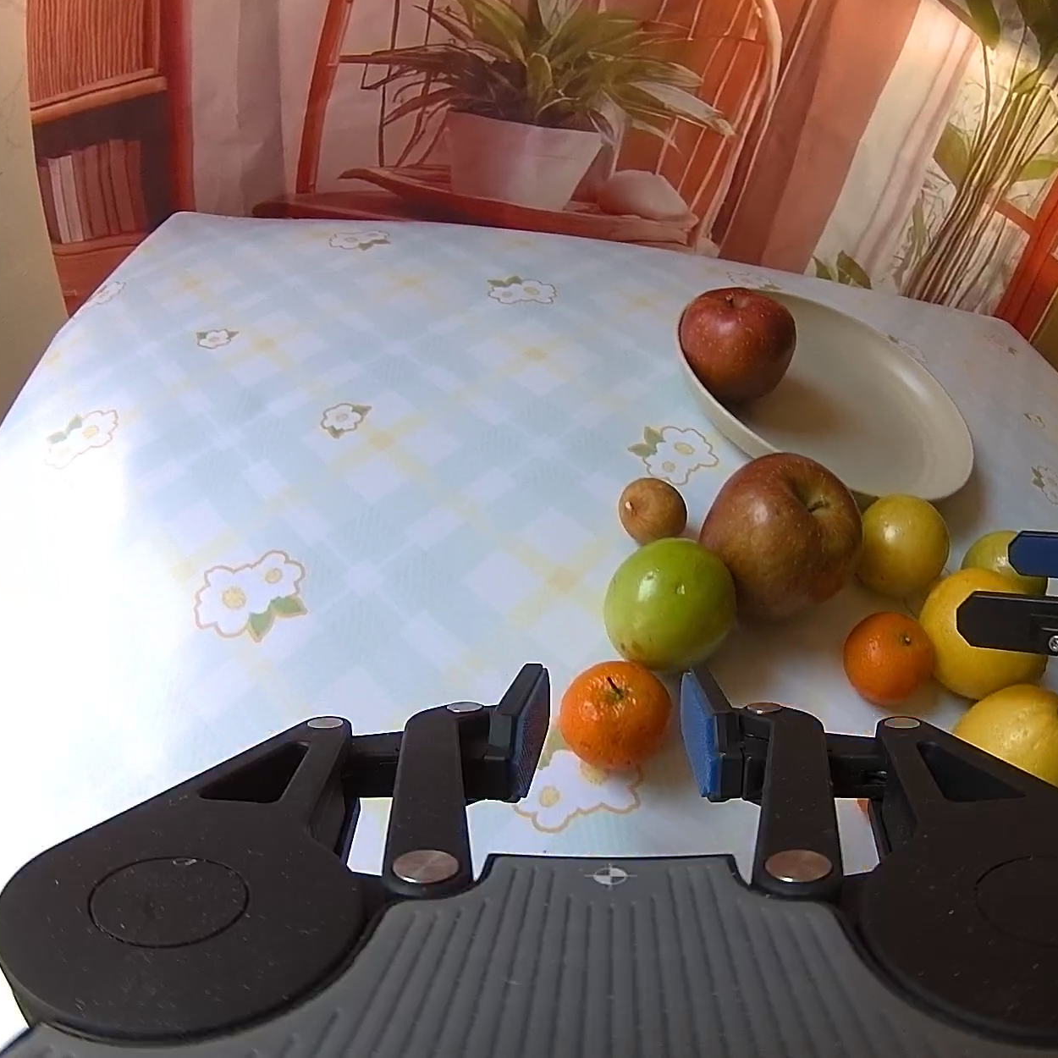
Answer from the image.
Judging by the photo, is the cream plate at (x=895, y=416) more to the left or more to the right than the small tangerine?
Right

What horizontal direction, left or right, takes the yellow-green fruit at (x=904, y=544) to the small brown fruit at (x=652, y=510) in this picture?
Left

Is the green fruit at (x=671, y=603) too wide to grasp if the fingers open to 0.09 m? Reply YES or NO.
NO

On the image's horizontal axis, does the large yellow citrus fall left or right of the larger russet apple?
Right

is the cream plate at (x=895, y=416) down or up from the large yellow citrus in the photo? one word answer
Up

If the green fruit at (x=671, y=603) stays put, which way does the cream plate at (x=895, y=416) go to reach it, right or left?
Left

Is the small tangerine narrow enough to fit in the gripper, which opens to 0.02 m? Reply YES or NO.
NO

